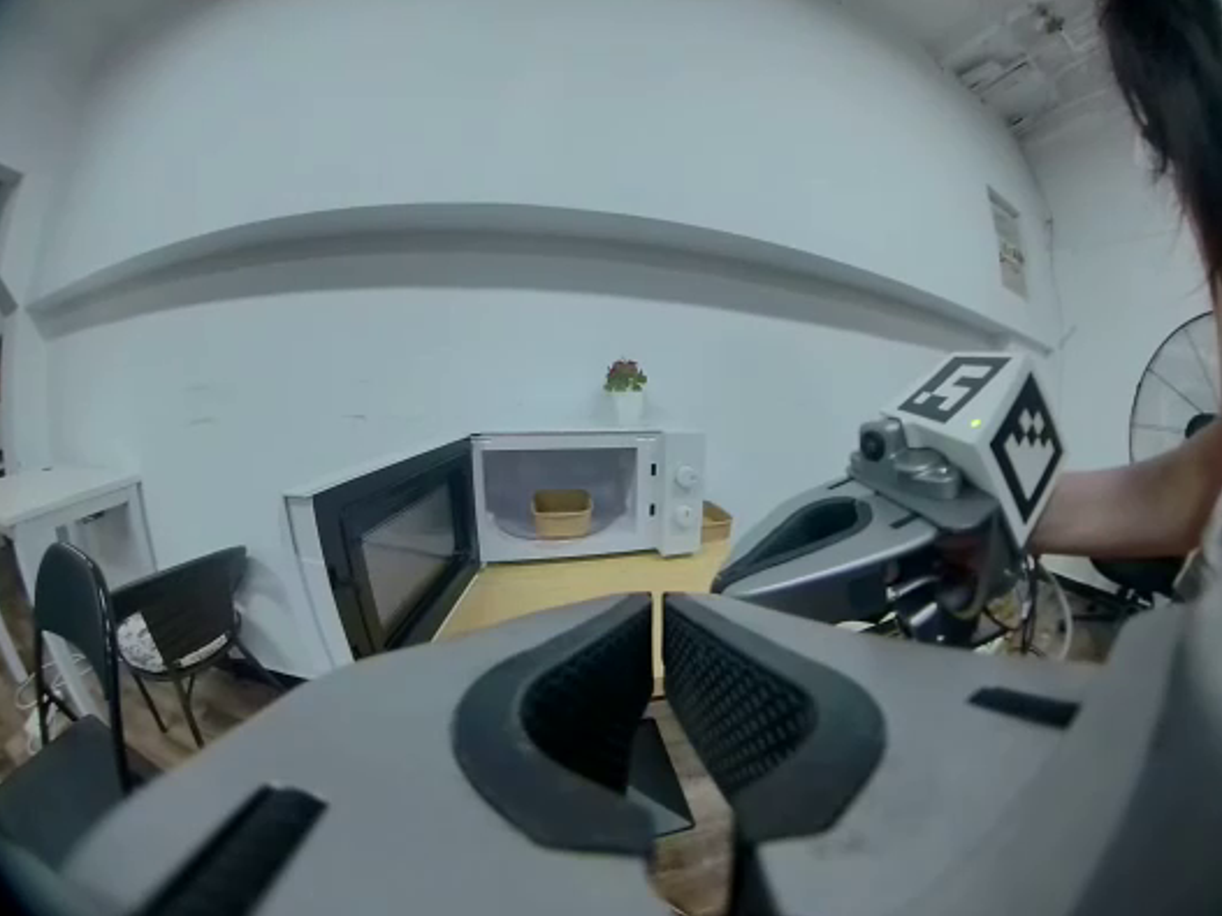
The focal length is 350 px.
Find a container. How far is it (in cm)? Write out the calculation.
Location: (557, 525)
Edges: (534, 514), (592, 514)
Apparent size = 592 - 534 = 58 px
Actual size: about 10.8 cm
Depth = focal length * actual size / apparent size = 350 * 10.8 / 58 = 65.2 cm
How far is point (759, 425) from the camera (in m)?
1.066
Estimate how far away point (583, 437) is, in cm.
61.6
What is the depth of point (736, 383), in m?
1.039
